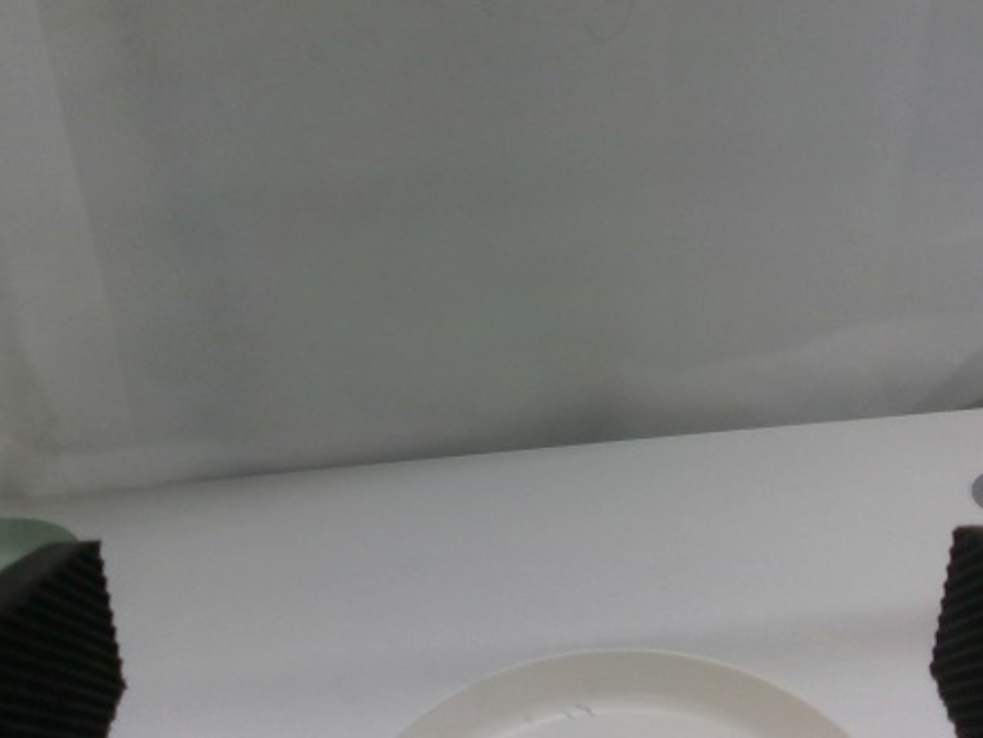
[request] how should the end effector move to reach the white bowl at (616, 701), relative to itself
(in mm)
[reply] 42 millimetres right, 193 millimetres down and 219 millimetres forward
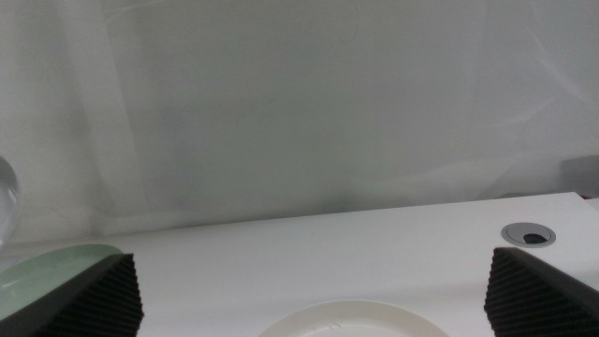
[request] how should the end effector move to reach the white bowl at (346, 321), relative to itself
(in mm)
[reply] 38 millimetres right, 193 millimetres down and 219 millimetres forward
